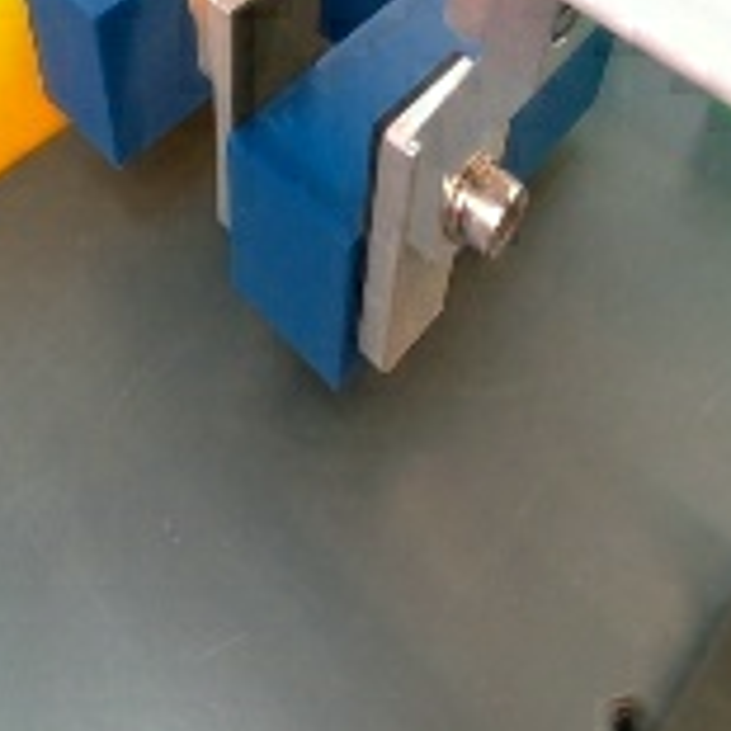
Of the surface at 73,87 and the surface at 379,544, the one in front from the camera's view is the surface at 379,544.
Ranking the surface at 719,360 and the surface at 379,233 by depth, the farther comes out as the surface at 719,360.
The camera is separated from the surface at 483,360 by 16.9 centimetres.
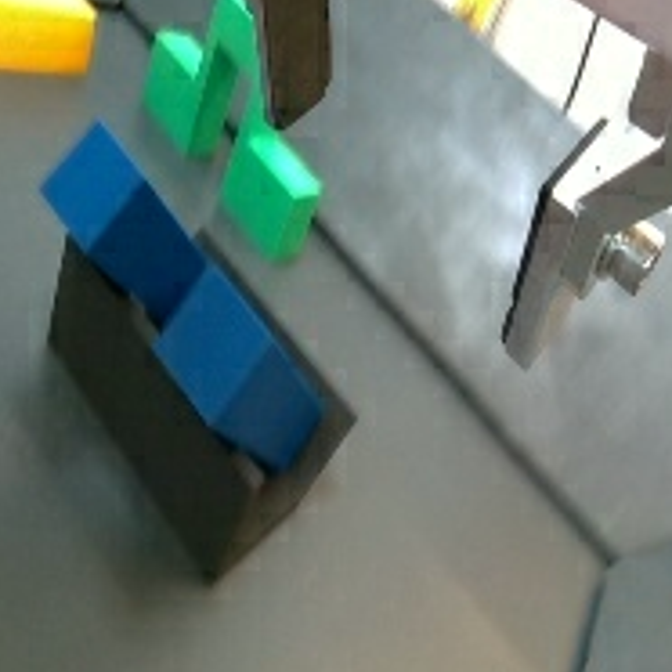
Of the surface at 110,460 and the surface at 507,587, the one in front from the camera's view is the surface at 110,460.
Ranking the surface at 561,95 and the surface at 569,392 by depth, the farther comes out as the surface at 561,95.
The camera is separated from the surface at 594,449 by 38.9 centimetres.
